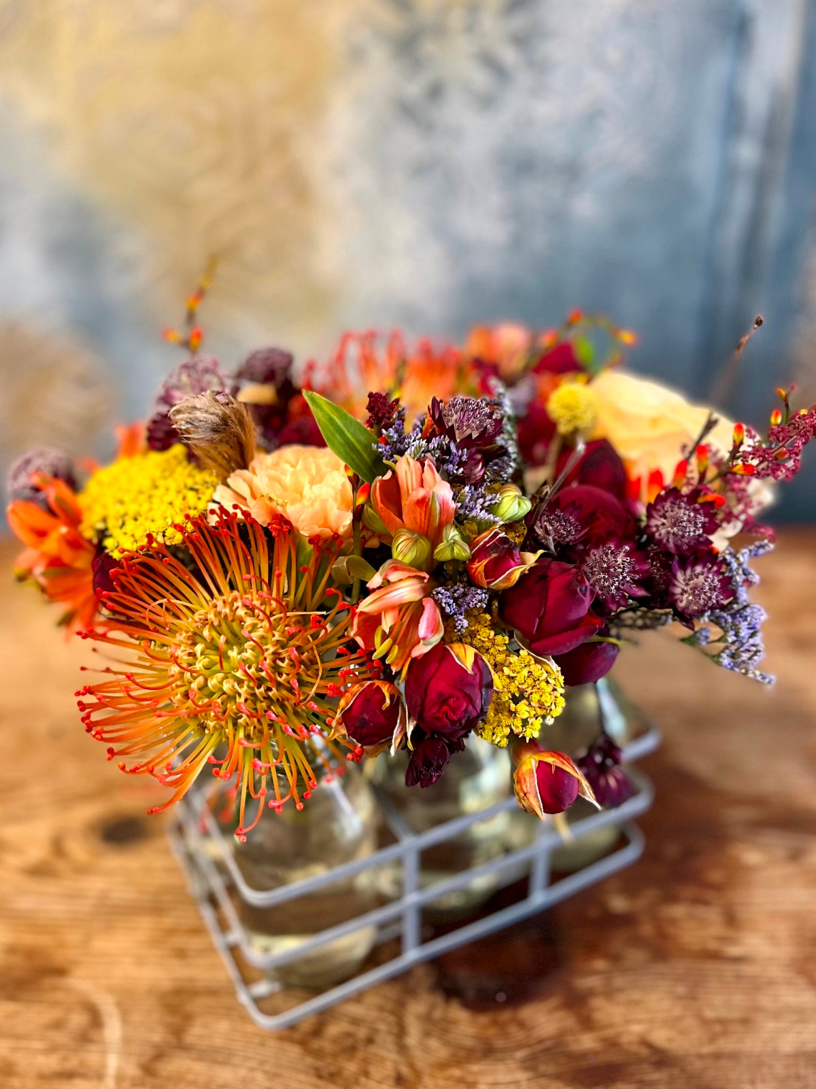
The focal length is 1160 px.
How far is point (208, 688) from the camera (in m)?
0.421
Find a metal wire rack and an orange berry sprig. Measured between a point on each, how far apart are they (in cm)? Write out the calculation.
Metal wire rack: at (402, 907), depth ≈ 52.8 cm
Orange berry sprig: at (190, 315), depth ≈ 50.8 cm
Difference in the image plane ≈ 28.2 cm
Depth difference = 52.8 − 50.8 = 2.0 cm
Total distance = √(difference in the image plane² + depth difference²) = √(28.2² + 2.0²) = 28.3 cm
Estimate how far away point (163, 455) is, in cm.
47.1
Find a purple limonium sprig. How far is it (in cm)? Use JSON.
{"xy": [737, 620], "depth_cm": 43.9}
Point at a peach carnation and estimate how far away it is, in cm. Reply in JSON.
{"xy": [294, 490], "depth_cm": 43.3}
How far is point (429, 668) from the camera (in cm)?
39.8
